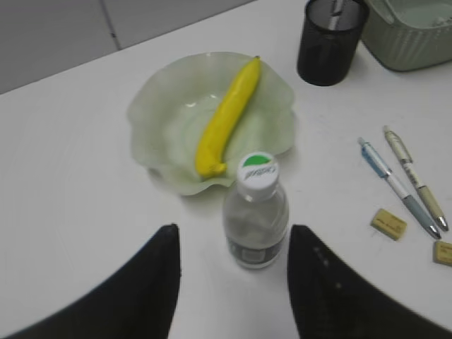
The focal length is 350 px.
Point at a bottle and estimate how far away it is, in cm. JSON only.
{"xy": [255, 206], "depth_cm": 26.5}
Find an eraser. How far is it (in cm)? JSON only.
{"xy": [385, 222], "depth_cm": 38.3}
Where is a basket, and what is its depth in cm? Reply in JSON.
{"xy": [407, 33], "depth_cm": 43.9}
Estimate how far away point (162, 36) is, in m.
0.590
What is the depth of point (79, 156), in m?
0.470
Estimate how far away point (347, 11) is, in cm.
46.7
